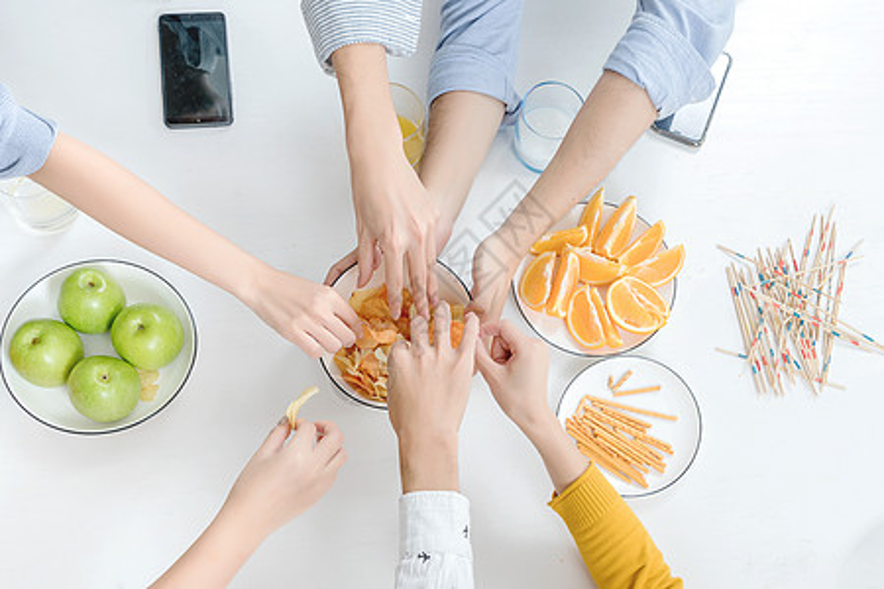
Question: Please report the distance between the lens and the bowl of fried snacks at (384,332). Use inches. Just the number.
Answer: 48.2

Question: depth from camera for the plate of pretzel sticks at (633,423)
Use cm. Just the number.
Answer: 129.4

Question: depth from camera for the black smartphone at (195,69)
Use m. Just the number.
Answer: 1.351

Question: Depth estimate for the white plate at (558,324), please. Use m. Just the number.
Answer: 1.307

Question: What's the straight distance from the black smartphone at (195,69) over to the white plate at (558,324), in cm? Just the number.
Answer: 54.6

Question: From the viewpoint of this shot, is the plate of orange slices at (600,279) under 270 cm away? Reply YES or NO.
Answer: YES.

